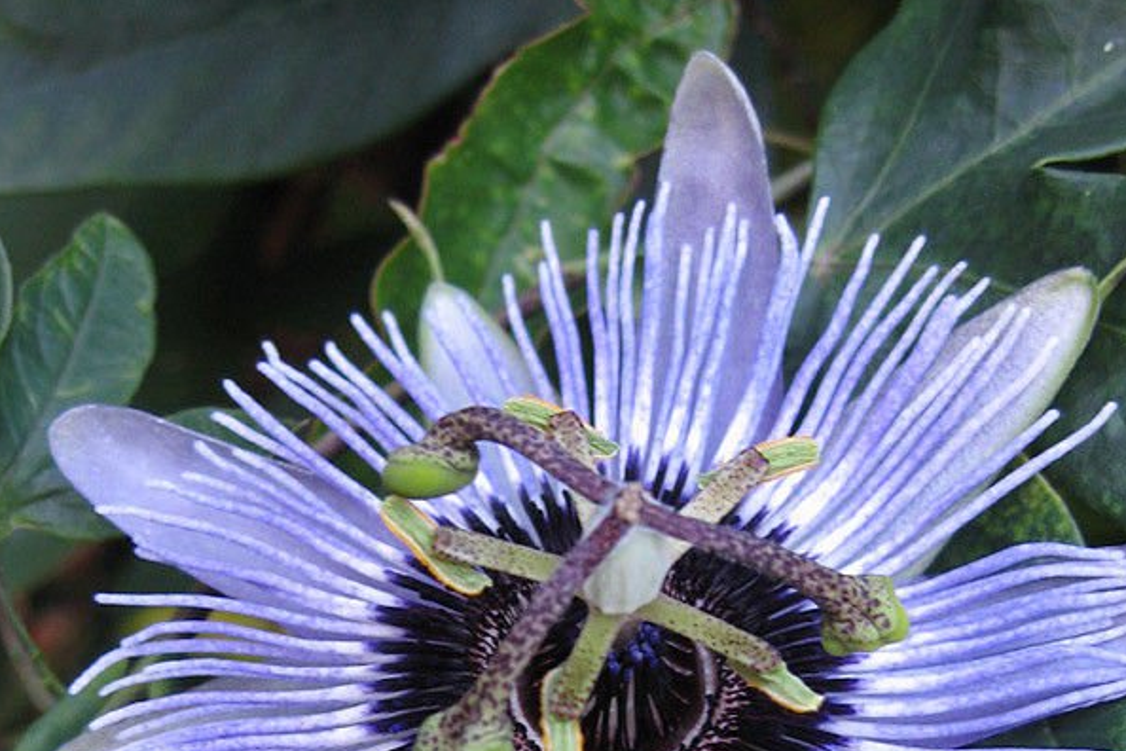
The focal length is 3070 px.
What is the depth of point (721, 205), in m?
0.24
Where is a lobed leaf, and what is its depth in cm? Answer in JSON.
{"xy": [226, 27], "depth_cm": 30.5}
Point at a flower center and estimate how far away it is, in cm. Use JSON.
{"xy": [599, 585], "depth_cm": 22.3}
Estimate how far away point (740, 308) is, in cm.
24.4
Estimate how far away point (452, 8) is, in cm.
30.7
